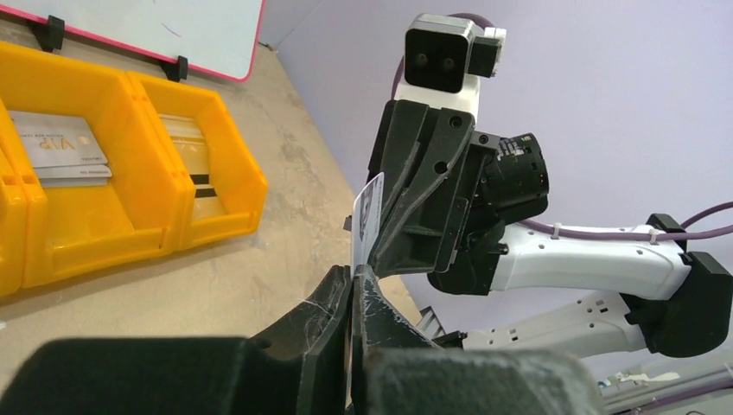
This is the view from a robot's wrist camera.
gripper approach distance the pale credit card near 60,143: 7.6 inches.
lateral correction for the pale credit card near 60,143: Left.
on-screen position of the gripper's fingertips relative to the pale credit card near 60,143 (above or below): Below.
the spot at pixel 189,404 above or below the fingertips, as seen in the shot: Below.
